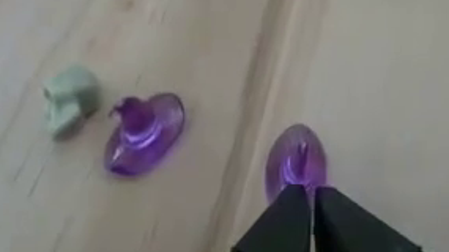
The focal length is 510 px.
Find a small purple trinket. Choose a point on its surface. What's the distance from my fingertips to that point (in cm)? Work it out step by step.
Where the fingertips would meet: at (313, 209), depth: about 11.0 cm
Small purple trinket: at (295, 161), depth: about 12.6 cm
Forward = object depth - fingertip depth = 12.6 - 11.0 = 1.6 cm
Right of the fingertips: about -0.3 cm
Down from the fingertips: about -0.9 cm
Distance = sqrt(forward^2 + right^2 + down^2) = sqrt(1.6^2 + (-0.3)^2 + (-0.9)^2) = 1.9 cm
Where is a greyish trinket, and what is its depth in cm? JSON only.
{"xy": [73, 101], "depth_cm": 12.2}
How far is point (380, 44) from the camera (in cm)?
13.9
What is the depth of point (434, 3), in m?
0.14
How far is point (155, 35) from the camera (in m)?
0.14
